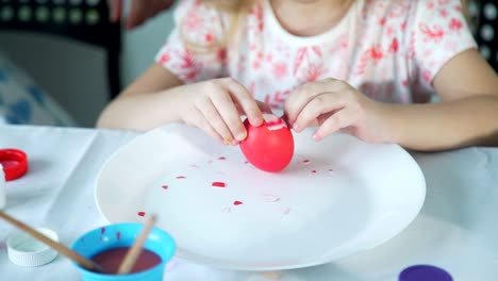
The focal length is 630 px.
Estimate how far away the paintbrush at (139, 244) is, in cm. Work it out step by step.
Edges: (154, 215), (122, 274)
Physical span parallel to the image plane ~ 5.1 cm
Span in the image = sqrt((154 - 122)**2 + (274 - 215)**2) = 67 px
Distance from the camera = focal length * physical span / span in the image = 630 * 5.1 / 67 = 48.0 cm
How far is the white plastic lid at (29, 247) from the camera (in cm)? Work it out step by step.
Edges: (6, 240), (58, 240)
Physical span parallel to the image plane ~ 5.3 cm
Span in the image = 58 - 6 = 52 px
Distance from the camera = focal length * physical span / span in the image = 630 * 5.3 / 52 = 64.2 cm
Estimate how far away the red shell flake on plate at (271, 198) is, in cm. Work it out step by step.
Edges: (262, 197), (280, 198)
Physical span parallel to the image plane ~ 2.1 cm
Span in the image = sqrt((280 - 262)**2 + (198 - 197)**2) = 18 px
Distance from the camera = focal length * physical span / span in the image = 630 * 2.1 / 18 = 73.5 cm
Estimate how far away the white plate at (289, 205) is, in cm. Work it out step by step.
Edges: (96, 189), (423, 205)
Physical span parallel to the image plane ~ 38.9 cm
Span in the image = sqrt((423 - 96)**2 + (205 - 189)**2) = 327 px
Distance from the camera = focal length * physical span / span in the image = 630 * 38.9 / 327 = 74.9 cm
